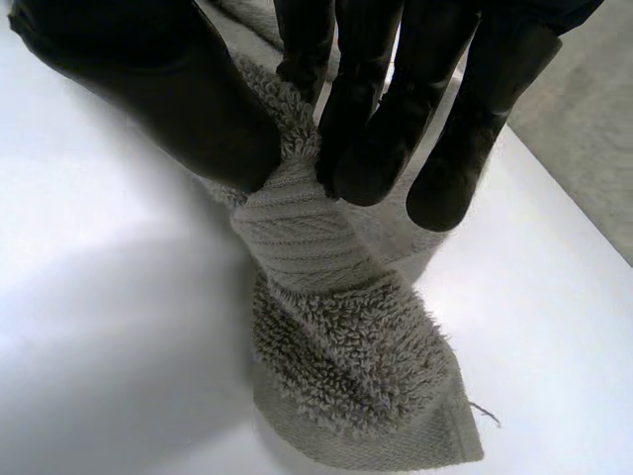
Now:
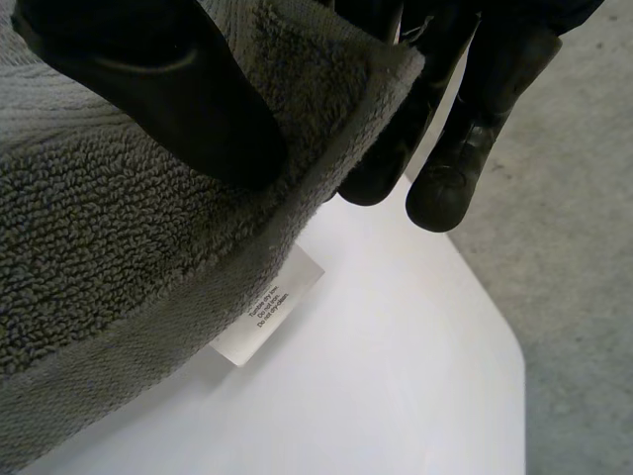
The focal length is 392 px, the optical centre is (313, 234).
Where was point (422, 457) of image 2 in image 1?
out of view
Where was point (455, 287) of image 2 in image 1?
out of view
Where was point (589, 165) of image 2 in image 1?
out of view
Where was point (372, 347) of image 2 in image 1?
out of view
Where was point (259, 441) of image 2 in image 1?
out of view
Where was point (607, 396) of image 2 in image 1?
out of view
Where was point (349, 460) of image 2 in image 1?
out of view
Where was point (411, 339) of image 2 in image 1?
out of view
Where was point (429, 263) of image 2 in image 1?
out of view
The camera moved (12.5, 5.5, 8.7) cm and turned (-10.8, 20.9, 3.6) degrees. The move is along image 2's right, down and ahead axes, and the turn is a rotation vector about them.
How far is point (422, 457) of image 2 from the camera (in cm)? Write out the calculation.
In image 1: out of view, so can't triangulate
Estimated depth ≈ 26.1 cm
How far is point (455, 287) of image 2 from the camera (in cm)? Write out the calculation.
In image 1: out of view, so can't triangulate
Estimated depth ≈ 47.8 cm
